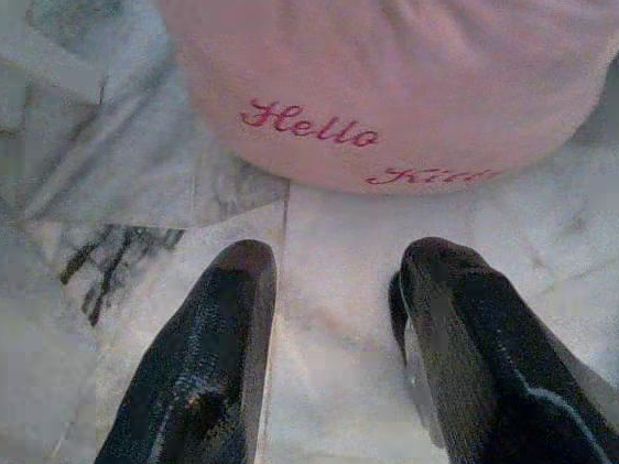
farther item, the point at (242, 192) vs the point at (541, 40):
the point at (242, 192)
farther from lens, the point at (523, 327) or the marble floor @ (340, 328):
the marble floor @ (340, 328)
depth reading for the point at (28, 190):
703 millimetres
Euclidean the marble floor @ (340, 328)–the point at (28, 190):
532 millimetres
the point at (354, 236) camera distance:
638 millimetres
